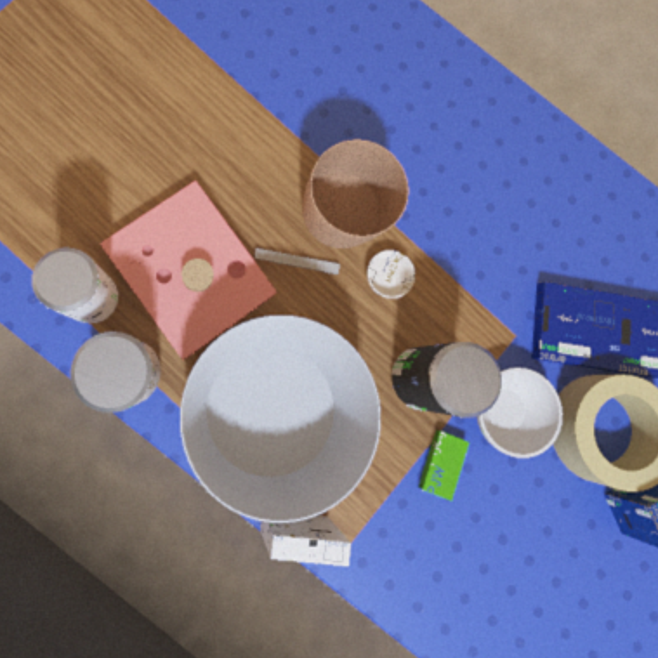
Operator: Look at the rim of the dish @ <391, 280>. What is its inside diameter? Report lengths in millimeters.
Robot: 48
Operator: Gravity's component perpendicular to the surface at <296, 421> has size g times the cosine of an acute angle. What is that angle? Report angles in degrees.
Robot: 0
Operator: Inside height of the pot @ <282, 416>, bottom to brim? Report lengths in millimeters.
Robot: 90
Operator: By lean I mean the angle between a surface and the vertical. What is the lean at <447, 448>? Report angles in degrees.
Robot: 89
